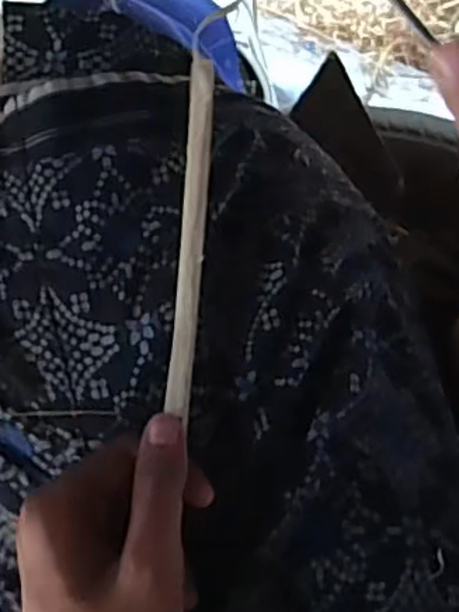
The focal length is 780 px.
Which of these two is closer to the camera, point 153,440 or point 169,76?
point 153,440

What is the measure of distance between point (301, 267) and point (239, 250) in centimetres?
2.9

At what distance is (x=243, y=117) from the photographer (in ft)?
1.260

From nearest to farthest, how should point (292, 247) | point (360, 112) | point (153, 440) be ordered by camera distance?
point (153, 440)
point (292, 247)
point (360, 112)

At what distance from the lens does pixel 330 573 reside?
13.09 inches

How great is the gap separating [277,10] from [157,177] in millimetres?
663

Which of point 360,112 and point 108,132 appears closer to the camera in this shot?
point 108,132

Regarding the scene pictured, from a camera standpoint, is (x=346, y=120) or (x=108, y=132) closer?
(x=108, y=132)

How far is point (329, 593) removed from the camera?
0.333 meters

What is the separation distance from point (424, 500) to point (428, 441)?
28 millimetres

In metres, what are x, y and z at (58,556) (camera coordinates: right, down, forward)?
(-0.061, 0.087, 0.296)

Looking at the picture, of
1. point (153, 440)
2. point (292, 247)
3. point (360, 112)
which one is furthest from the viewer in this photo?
point (360, 112)

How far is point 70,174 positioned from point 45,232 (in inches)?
1.10

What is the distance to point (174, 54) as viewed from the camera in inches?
15.11

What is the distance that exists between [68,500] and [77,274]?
95 mm

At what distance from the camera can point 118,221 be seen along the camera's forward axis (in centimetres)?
35.0

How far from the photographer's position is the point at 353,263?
1.240ft

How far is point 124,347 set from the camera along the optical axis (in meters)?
0.347

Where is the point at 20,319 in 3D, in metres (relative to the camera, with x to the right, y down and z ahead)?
(-0.092, 0.005, 0.351)

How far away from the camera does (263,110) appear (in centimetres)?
39.9

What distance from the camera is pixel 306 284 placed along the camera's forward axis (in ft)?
1.166

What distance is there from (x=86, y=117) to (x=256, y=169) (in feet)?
0.280

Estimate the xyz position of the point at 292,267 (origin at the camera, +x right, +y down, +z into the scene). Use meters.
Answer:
(0.029, -0.019, 0.358)
